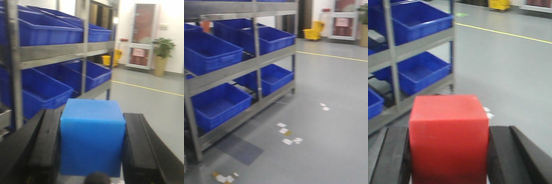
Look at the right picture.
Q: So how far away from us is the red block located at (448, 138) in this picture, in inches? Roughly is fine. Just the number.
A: 4
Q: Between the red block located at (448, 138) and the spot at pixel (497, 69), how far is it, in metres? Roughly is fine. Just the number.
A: 2.50
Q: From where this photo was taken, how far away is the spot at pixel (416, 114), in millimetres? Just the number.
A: 105
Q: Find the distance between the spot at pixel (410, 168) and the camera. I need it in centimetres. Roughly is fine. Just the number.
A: 11
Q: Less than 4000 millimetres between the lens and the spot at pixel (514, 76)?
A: yes
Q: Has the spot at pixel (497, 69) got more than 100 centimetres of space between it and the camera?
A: yes
